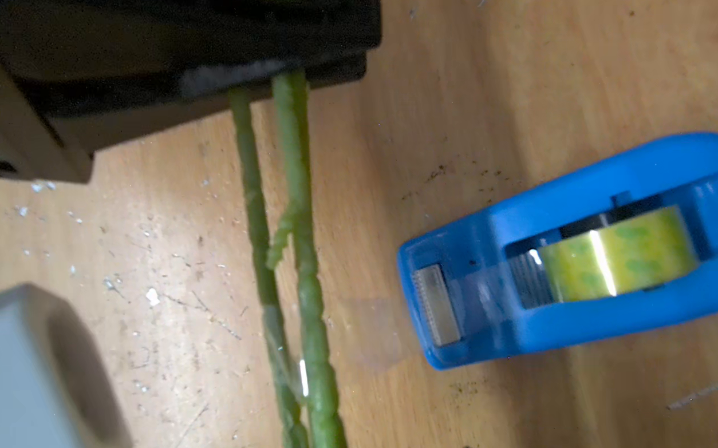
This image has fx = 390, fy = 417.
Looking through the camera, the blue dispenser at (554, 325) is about 127 millimetres away.
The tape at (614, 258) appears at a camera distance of 110 millimetres.
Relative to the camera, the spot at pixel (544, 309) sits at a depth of 128 millimetres.
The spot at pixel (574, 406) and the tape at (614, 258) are 79 millimetres apart.
